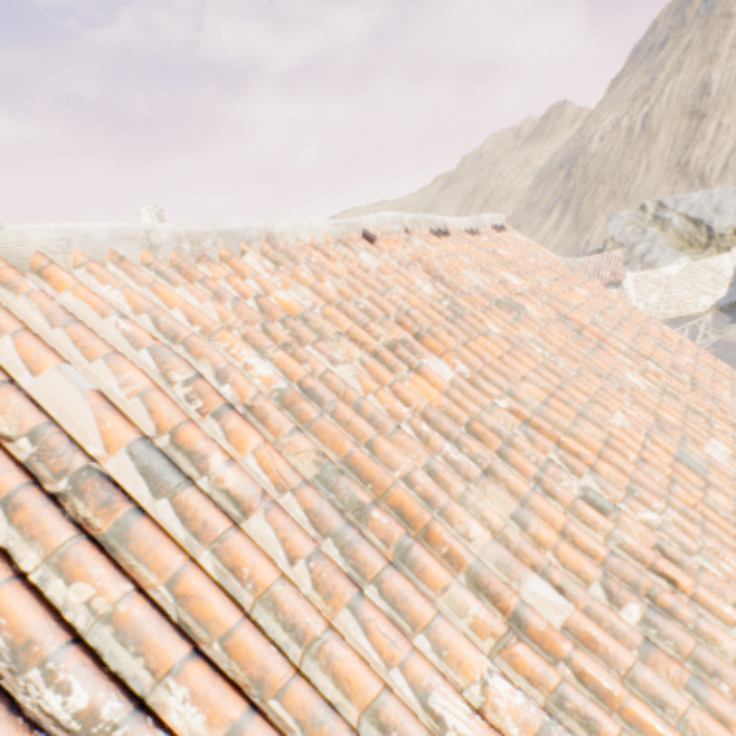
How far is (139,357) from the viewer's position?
98.7 inches

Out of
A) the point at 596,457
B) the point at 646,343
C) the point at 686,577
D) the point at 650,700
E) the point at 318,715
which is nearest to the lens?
the point at 318,715

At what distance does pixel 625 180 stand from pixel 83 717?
7829 centimetres

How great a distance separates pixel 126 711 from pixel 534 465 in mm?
2211

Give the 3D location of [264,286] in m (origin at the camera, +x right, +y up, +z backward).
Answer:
(-0.58, 0.47, -3.51)

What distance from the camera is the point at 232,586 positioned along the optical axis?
1838mm

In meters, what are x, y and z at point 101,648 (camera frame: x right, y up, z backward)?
(-0.65, -0.68, -1.54)

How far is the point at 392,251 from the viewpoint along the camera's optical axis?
4936 mm

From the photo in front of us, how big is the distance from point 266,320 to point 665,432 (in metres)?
3.15

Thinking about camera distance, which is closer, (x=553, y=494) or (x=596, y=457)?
(x=553, y=494)

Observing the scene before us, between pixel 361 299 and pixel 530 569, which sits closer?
pixel 530 569

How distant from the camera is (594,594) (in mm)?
2585

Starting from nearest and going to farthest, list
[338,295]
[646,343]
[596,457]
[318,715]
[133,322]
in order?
[318,715] < [133,322] < [596,457] < [338,295] < [646,343]

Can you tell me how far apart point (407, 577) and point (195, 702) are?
0.86 metres

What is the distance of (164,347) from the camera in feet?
8.33

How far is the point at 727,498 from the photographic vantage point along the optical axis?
3.87 m

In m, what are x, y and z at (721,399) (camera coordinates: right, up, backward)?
(3.42, -0.30, -5.82)

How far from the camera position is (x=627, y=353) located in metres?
5.65

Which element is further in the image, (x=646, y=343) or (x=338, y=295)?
(x=646, y=343)

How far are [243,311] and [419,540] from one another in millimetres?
1488

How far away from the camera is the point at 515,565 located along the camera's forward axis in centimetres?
240

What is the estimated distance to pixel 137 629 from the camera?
157 cm

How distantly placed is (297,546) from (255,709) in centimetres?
55
